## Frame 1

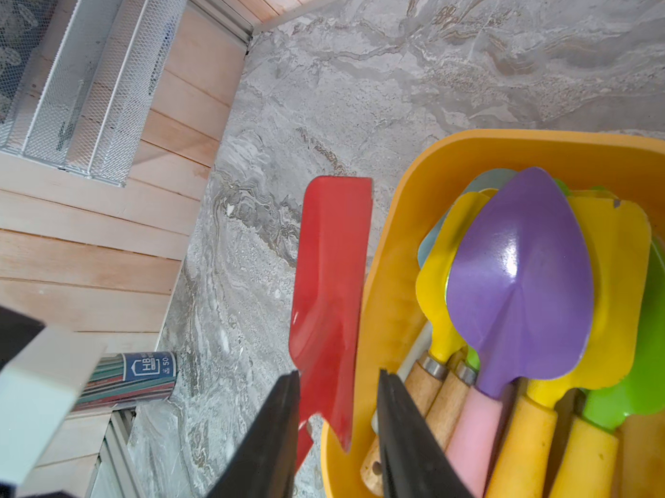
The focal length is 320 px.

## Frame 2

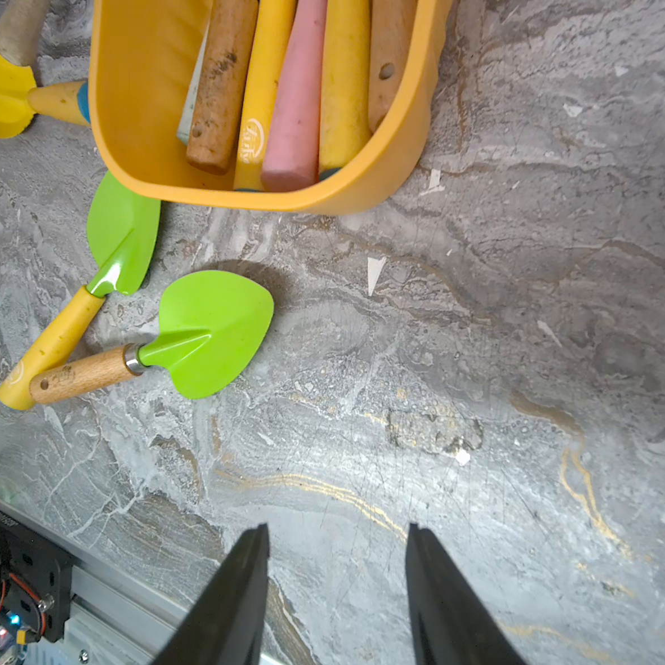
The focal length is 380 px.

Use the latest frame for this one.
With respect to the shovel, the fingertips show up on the right side of the frame.
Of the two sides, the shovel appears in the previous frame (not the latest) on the right.
